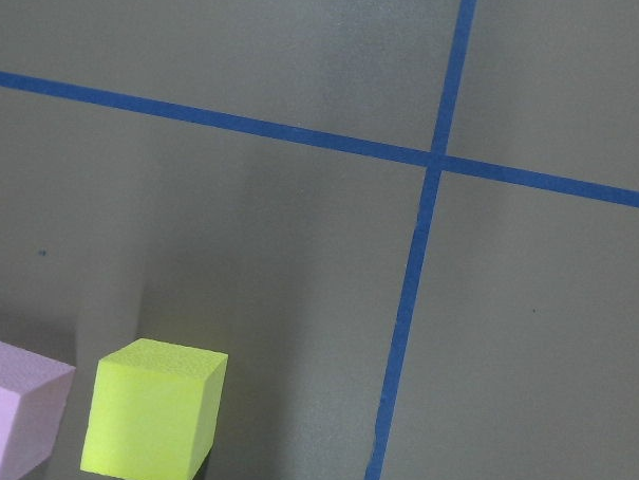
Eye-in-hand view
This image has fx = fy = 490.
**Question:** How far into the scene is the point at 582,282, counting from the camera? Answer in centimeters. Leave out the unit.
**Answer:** 32.2

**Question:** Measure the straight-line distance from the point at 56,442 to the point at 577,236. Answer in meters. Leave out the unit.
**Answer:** 0.376

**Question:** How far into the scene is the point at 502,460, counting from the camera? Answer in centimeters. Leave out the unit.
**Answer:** 32.3

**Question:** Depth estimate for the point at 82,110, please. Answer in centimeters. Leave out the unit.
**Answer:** 32.9

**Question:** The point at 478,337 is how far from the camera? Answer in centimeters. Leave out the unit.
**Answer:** 32.4

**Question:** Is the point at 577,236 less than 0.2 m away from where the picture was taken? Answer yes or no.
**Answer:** No.

